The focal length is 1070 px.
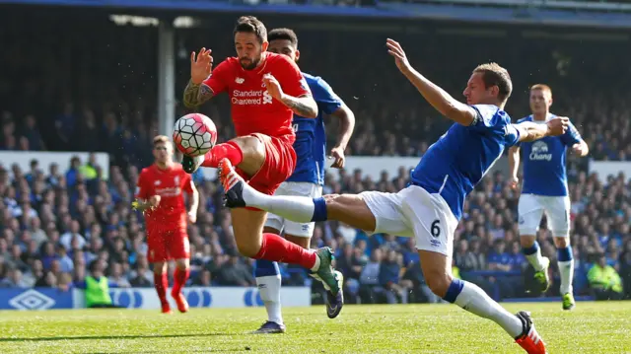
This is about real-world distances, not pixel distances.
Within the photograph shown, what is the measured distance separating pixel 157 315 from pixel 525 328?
23.7ft

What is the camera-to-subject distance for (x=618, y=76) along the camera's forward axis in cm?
2925

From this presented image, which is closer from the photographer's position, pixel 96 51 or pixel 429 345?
pixel 429 345

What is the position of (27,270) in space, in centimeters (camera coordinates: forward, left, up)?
(1844, 497, -161)

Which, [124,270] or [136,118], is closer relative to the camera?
[124,270]

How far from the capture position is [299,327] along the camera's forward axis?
9.16m

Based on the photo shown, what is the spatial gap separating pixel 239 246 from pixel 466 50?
800 inches

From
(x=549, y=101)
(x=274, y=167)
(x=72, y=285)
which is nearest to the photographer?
(x=274, y=167)

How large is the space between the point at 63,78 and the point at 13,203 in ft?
15.8

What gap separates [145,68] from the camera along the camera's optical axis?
24.9 metres

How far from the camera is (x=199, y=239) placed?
20.3 meters

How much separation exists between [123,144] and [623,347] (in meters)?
16.7

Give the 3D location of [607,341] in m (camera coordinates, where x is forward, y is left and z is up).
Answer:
(7.82, -2.14, -1.20)

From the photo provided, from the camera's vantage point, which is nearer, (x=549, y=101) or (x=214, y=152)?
(x=214, y=152)

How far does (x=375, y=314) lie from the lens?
12070mm

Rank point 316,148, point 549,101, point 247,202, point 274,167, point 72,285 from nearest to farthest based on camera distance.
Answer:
point 247,202 → point 274,167 → point 316,148 → point 549,101 → point 72,285

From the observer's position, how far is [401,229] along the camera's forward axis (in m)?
7.00

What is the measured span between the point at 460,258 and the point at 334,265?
2.71 meters

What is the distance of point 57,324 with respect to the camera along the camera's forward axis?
10.2m

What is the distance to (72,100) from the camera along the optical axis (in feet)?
77.4

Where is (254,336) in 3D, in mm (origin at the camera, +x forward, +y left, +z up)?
(8141, 461, -1215)

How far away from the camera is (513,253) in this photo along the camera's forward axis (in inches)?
882

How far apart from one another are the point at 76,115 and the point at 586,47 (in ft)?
44.9
